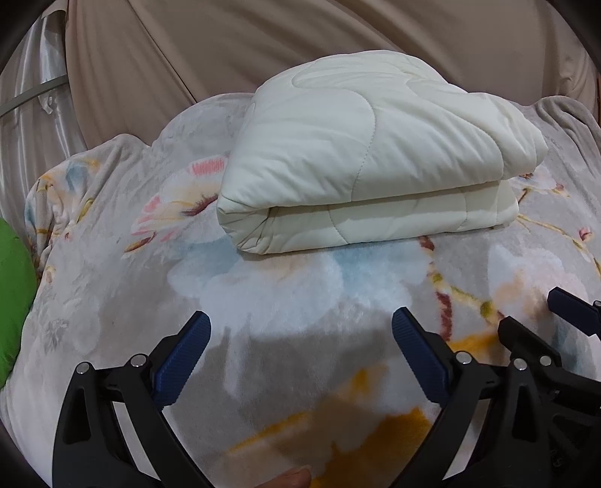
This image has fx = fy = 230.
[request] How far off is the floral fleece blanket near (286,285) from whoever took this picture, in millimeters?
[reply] Somewhere near 157 mm.
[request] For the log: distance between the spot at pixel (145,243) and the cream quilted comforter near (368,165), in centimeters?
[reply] Straight line: 25.2 cm.
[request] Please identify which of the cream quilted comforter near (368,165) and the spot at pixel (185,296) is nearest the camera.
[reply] Closer: the cream quilted comforter near (368,165)
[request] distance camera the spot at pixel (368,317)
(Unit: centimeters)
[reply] 12.8 cm or so.
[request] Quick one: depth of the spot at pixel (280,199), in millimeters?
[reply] Its depth is about 133 mm.
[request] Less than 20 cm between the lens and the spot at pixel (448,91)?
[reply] yep
